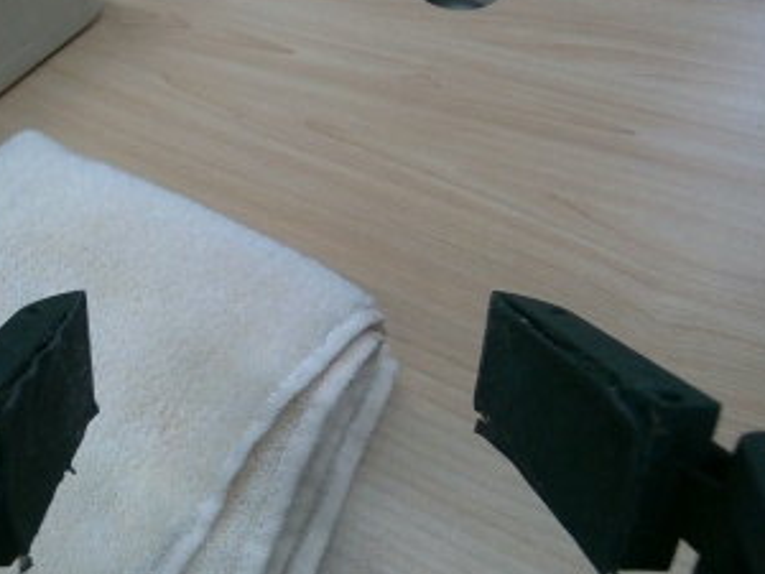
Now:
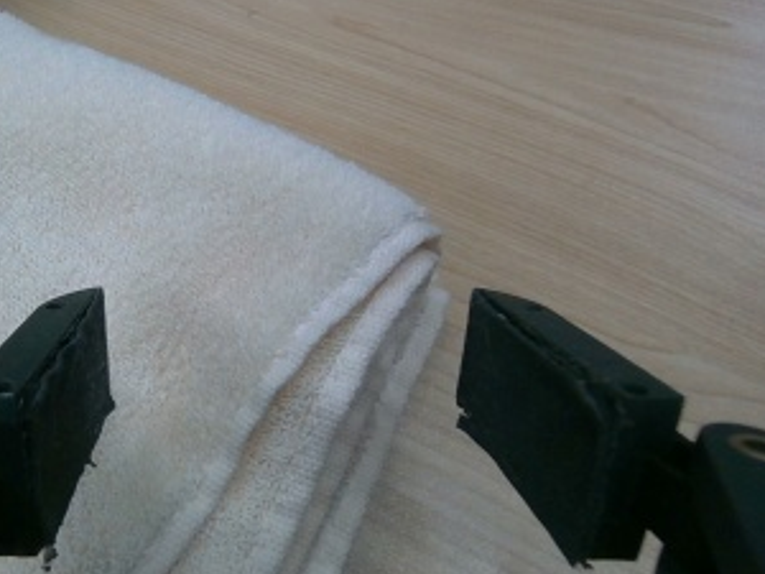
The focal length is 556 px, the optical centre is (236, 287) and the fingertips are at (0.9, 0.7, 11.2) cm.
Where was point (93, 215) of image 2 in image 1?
[108, 303]
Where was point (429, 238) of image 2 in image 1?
[374, 323]
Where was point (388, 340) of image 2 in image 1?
[343, 404]
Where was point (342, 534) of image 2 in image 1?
[309, 562]
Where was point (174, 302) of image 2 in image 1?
[174, 374]
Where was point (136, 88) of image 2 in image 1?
[144, 199]
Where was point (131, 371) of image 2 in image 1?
[139, 429]
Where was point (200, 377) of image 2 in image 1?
[194, 434]
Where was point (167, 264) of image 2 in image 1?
[168, 343]
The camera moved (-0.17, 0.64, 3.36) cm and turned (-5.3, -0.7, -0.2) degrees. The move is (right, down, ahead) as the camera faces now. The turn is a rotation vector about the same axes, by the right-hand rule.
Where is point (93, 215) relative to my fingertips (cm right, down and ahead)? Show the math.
In image 1: (108, 303)
Lens distortion: small
With the camera's turn undone = (108, 303) rotated by (5.3, 0.7, 0.2) degrees = (115, 251)
Shift in y = 251 - 215 = 36 px
Pixels from centre = 251 - 287 = -36 px
Depth = (focal length * move down - pixels from centre * move ahead) / shift = (556 * 0.64 - (-36) * 3.36) / 36 = (355.84 - (-120.96)) / 36 = 476.8 / 36 = 13.2 cm
Right of the camera = (x - centre x) * depth / focal length = (93 - 236) * 13.2 / 556 = -3.4 cm
Down from the camera = (y - centre y) * depth / focal length = (215 - 287) * 13.2 / 556 = -1.7 cm
Offset = (right, down, depth) - fingertips = (-3.4, -1.7, 13.2) - (0.9, 0.7, 11.2) = (-4.3, -2.4, 2.0) cm
Between the fingers? no
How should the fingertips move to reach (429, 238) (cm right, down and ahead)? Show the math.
In image 1: (374, 323)
Lens distortion: small
With the camera's turn undone = (374, 323) rotated by (5.3, 0.7, 0.2) degrees = (381, 272)
Shift in x = 381 - 429 = -48 px
Pixels from centre = 381 - 236 = 145 px
Depth = (focal length * move right - pixels from centre * move ahead) / shift = (556 * (-0.17) - 145 * 3.36) / (-48) = (-94.52 - 487.2) / (-48) = -581.72 / (-48) = 12.1 cm
Right of the camera = (x - centre x) * depth / focal length = (429 - 236) * 12.1 / 556 = 4.2 cm
Down from the camera = (y - centre y) * depth / focal length = (238 - 287) * 12.1 / 556 = -1.1 cm
Offset = (right, down, depth) - fingertips = (4.2, -1.1, 12.1) - (0.9, 0.7, 11.2) = (3.3, -1.8, 0.9) cm
Between the fingers? maybe
